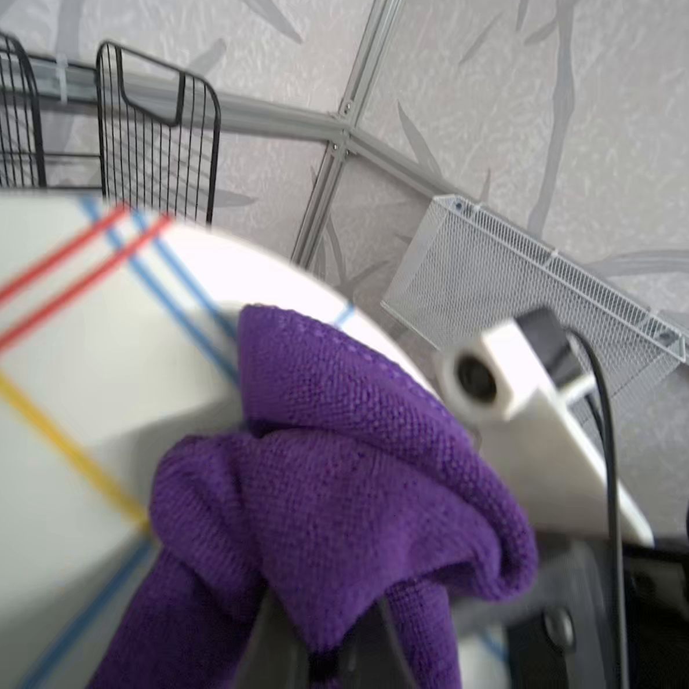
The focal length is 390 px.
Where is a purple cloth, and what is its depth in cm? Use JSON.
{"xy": [349, 504], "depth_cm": 7.3}
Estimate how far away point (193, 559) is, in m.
0.079
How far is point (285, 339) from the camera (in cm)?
8.8
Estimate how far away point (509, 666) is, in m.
0.121
